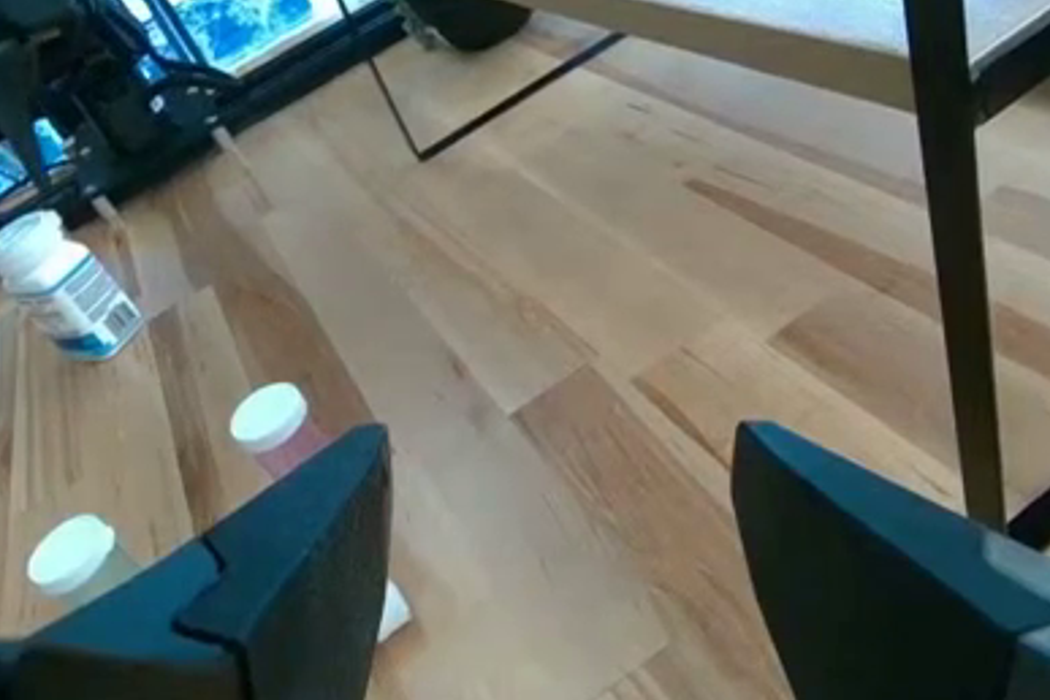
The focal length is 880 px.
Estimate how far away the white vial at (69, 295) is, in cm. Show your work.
Physical size ≈ 9.1 cm
Opposite edges: (10, 224), (116, 351)
Size in the image = √((116 − 10)² + (351 − 224)²) = 165 px
Distance from the camera = focal length × physical size ÷ size in the image = 880 × 9.1 ÷ 165 = 48.5 cm
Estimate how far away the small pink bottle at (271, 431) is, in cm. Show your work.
Physical size ≈ 2.5 cm
Opposite edges: (246, 449), (308, 406)
Size in the image = √((308 − 246)² + (449 − 406)²) = 75 px
Distance from the camera = focal length × physical size ÷ size in the image = 880 × 2.5 ÷ 75 = 29.3 cm
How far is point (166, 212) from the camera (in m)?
0.650
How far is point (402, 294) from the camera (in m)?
0.443
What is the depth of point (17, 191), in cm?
73.6
